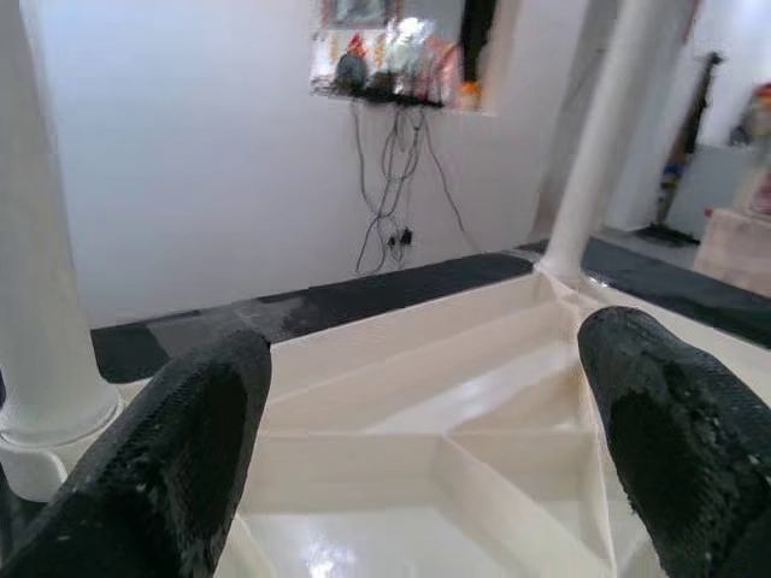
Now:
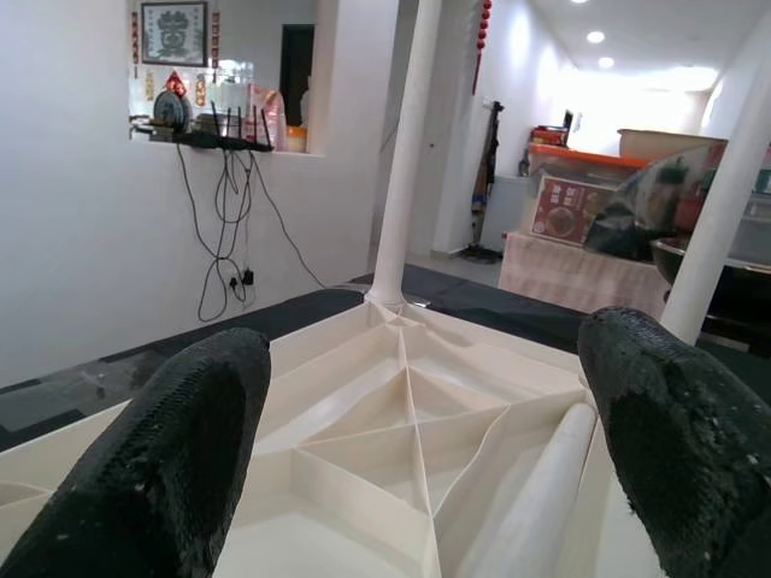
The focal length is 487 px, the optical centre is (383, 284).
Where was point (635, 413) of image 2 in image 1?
on the gripper
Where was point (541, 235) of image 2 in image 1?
[763, 215]
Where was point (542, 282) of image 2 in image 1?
[755, 274]
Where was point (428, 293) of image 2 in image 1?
[609, 270]
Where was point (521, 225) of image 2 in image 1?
[733, 202]
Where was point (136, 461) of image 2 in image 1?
on the gripper
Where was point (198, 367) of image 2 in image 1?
on the gripper
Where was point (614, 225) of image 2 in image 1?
out of view
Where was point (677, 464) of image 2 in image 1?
on the gripper
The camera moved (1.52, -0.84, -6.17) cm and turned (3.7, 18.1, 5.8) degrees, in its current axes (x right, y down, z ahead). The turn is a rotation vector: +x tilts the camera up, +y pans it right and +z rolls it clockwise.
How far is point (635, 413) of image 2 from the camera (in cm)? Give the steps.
Same point in image 1: it moves with the camera, so can't triangulate
Depth by eye ≈ 7.8 cm
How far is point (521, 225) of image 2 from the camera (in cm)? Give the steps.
Same point in image 1: (733, 202)
Lens distortion: small
Corrected for the turn = (733, 202) rotated by (-3.7, -18.1, -5.8) degrees = (529, 221)
Parallax in x = 529 − 521 = 8 px, too small to triangulate
Depth by eye ≈ 145.8 cm
